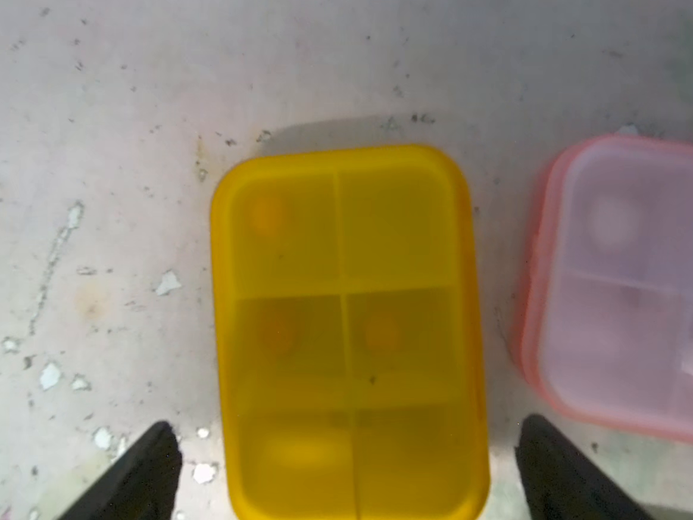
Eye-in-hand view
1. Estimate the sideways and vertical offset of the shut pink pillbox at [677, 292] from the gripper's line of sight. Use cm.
Right by 8.5 cm and up by 2.4 cm
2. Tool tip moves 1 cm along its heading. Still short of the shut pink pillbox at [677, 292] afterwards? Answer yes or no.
Yes
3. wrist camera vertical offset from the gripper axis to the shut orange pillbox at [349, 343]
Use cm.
Up by 1.7 cm
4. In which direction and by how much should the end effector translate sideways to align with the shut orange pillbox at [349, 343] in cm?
Right by 0.2 cm
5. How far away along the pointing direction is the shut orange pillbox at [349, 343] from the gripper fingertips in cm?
Roughly 1.0 cm
